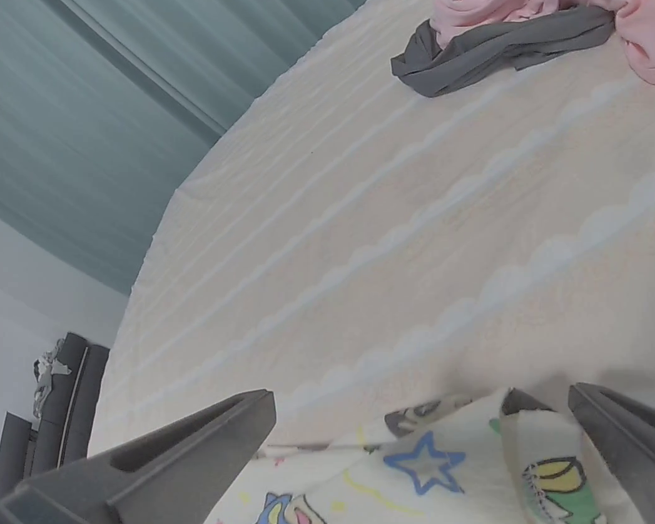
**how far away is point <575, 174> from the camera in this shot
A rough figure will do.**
~13 centimetres

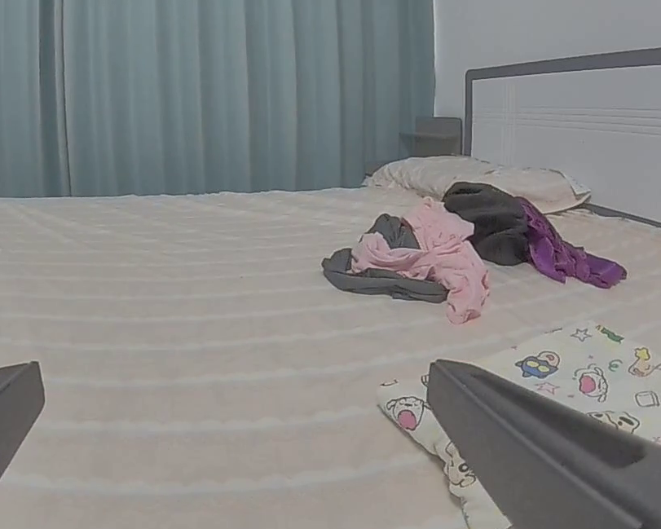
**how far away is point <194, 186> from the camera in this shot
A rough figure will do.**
~172 centimetres

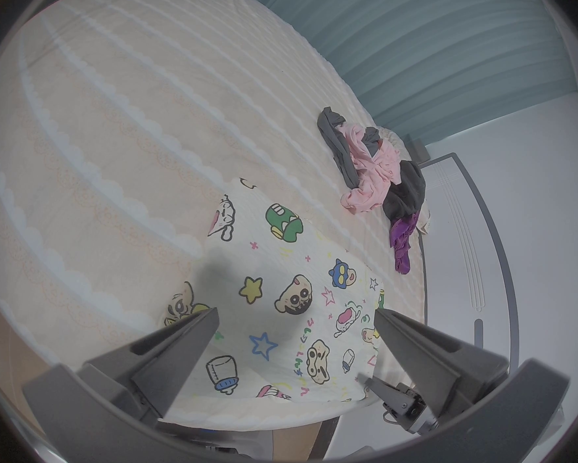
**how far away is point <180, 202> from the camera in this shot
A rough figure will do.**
~14 centimetres

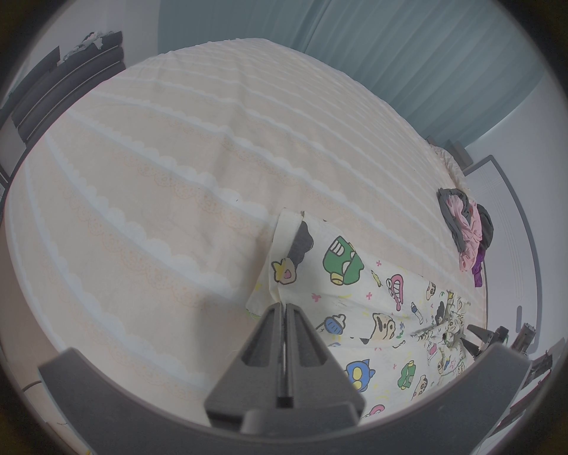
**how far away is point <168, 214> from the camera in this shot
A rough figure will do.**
~12 centimetres

